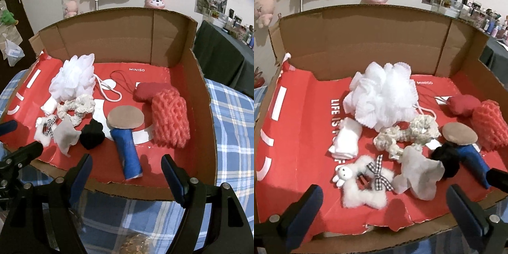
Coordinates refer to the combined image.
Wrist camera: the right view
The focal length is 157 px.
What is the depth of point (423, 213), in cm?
15.2
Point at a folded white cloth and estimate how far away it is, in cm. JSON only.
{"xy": [347, 141], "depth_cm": 17.7}
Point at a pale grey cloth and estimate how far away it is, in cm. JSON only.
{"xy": [417, 174], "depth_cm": 15.7}
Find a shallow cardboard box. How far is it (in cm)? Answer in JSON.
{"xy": [373, 36], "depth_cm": 20.9}
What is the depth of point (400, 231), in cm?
13.1
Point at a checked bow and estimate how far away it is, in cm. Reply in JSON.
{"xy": [377, 172], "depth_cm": 16.3}
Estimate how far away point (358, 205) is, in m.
0.150
